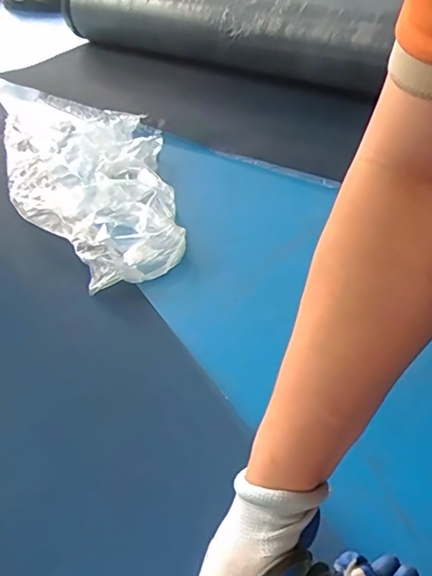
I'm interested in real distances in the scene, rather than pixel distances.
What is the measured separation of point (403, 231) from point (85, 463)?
551 millimetres

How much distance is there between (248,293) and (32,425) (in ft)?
1.079

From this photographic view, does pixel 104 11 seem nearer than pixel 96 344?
No

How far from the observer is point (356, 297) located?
0.299 m

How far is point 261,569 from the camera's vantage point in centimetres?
30.6

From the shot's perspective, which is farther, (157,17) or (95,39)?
(95,39)

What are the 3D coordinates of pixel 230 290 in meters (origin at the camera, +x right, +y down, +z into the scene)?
(0.020, 0.004, 0.707)

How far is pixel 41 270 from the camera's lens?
781mm

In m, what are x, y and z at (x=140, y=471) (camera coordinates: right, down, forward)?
(-0.103, 0.250, 0.703)

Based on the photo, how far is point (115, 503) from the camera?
702 millimetres

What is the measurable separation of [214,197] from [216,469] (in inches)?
16.98

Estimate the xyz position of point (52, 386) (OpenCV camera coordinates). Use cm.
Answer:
(-21.6, 12.9, 67.8)

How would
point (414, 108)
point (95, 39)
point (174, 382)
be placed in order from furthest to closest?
point (95, 39)
point (174, 382)
point (414, 108)

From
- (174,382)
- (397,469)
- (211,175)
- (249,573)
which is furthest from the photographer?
(211,175)

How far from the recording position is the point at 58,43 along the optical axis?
2022 millimetres

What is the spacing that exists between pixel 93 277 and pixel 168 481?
1.002ft

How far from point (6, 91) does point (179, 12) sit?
0.467m

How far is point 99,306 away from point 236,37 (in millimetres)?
769

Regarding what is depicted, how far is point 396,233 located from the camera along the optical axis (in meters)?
0.286

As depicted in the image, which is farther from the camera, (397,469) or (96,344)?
(96,344)

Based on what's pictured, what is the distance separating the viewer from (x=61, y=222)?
81.7 centimetres

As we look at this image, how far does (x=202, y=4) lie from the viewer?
117.4 cm

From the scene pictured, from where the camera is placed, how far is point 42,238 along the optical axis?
82.5 centimetres
